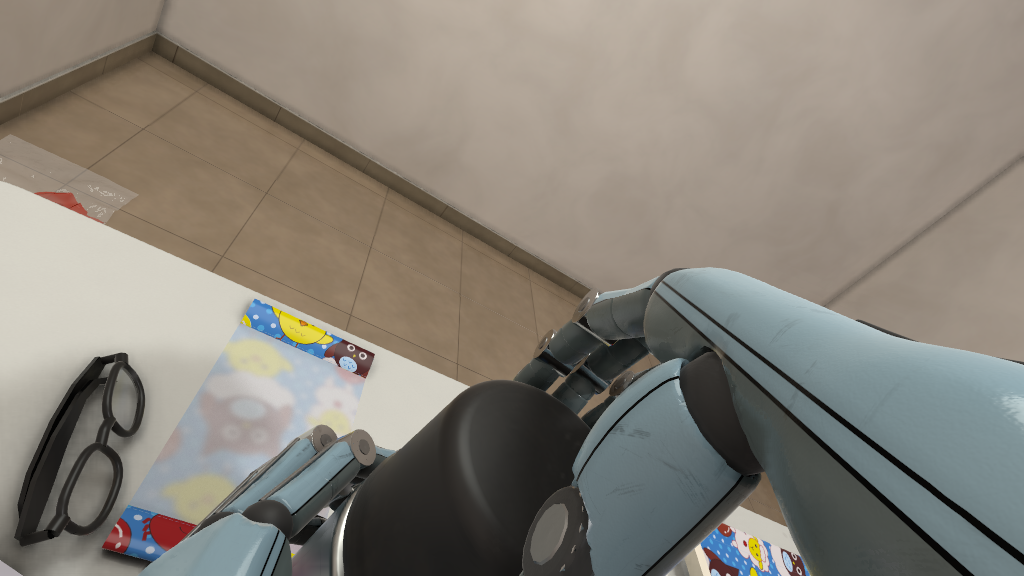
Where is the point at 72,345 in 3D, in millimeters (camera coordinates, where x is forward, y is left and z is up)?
(393, 327, -43)

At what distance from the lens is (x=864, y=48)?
216.5 cm

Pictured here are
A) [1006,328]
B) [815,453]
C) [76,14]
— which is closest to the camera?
[815,453]

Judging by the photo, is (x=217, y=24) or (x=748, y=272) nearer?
(x=217, y=24)

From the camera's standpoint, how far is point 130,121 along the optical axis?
1686 mm

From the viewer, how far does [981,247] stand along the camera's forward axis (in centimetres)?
246.7

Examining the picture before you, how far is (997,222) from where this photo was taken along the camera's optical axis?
8.067ft

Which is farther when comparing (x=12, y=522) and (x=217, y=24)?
(x=217, y=24)

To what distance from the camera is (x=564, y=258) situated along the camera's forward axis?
2713mm

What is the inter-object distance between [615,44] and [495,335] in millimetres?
1257

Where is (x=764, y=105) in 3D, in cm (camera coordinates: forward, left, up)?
(228.6, -109.4, 79.1)

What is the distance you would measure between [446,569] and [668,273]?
0.364 feet

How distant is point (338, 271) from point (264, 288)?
29.2 cm

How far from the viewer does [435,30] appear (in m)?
2.039

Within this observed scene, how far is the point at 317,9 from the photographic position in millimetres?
1975

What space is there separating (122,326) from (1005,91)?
3.230m

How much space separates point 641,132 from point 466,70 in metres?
0.804

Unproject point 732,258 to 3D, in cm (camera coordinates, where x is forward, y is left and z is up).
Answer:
(277.0, -115.8, 15.5)

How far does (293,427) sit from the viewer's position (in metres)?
0.456

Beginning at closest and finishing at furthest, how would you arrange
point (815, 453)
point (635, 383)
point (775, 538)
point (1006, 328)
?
point (815, 453) < point (635, 383) < point (775, 538) < point (1006, 328)

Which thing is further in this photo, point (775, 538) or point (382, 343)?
point (382, 343)

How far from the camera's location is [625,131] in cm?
232.3

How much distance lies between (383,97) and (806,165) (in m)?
1.943
